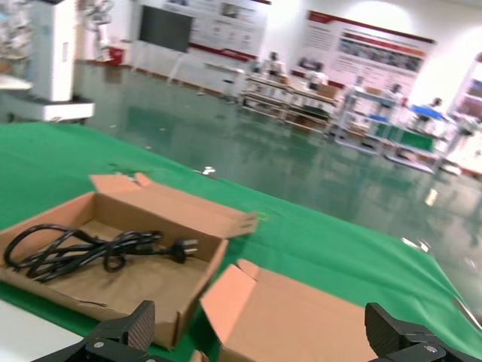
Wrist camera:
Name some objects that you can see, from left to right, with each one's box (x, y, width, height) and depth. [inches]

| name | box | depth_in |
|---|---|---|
| open cardboard box | [0, 174, 258, 174] | 19.5 |
| black power cord | [4, 224, 194, 59] | 14.8 |
| black display screen | [139, 5, 54, 48] | 246.6 |
| white wall poster | [163, 0, 107, 61] | 237.9 |
| open cardboard box | [201, 260, 176, 102] | 14.4 |
| metal rack | [239, 76, 97, 57] | 238.9 |
| white wall poster | [292, 11, 143, 86] | 228.6 |
| metal rack | [335, 91, 61, 64] | 233.1 |

